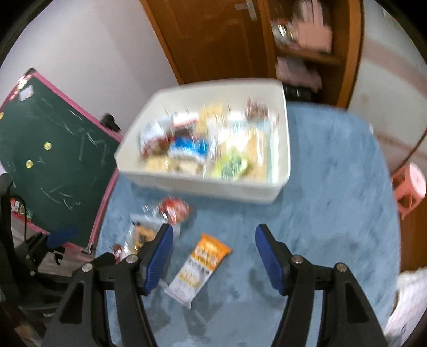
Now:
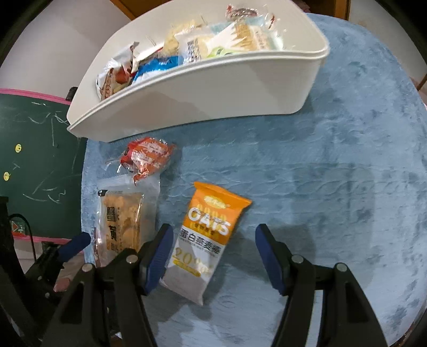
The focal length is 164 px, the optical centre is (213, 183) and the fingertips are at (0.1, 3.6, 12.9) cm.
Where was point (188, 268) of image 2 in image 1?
[187, 281]
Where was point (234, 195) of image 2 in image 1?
[223, 244]
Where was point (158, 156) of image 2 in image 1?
[183, 214]
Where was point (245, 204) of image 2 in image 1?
[228, 250]
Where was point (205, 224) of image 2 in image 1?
[203, 257]
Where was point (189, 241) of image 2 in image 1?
[192, 266]
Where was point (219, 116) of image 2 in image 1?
[223, 197]
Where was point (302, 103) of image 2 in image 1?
[273, 201]
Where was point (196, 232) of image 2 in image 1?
[198, 261]
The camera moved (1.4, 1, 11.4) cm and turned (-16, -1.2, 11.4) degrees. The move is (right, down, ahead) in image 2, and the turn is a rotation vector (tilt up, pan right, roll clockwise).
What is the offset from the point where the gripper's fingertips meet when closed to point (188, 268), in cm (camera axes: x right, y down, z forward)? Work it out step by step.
Same point in image 1: (187, 281)
Lens distortion: too large to triangulate
Estimated depth: about 13.5 cm
Right of the camera: about -2.3 cm
Down from the camera: about 7.8 cm
From the fingertips = (right, down, depth) - fingertips = (-2.3, 7.8, 13.5) - (0.1, 3.6, 12.9) = (-2.4, 4.2, 0.6) cm
Between the fingers? no
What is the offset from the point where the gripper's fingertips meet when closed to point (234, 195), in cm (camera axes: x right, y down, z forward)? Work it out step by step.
Same point in image 1: (223, 244)
Lens distortion: small
Without the rotation = (223, 244) rotated by (16, 1.2, -11.4) degrees = (233, 193)
Shift in y = 193 - 195 = -2 px, too small to triangulate
Estimated depth: about 13.7 cm
Right of the camera = (x - centre x) * depth / focal length = (234 - 213) * 13.7 / 164 = 1.8 cm
Down from the camera = (y - centre y) * depth / focal length = (195 - 183) * 13.7 / 164 = 1.0 cm
From the fingertips = (right, down, depth) - fingertips = (1.8, 1.0, 13.7) - (0.1, 3.6, 12.9) = (1.7, -2.6, 0.8) cm
Between the fingers? no
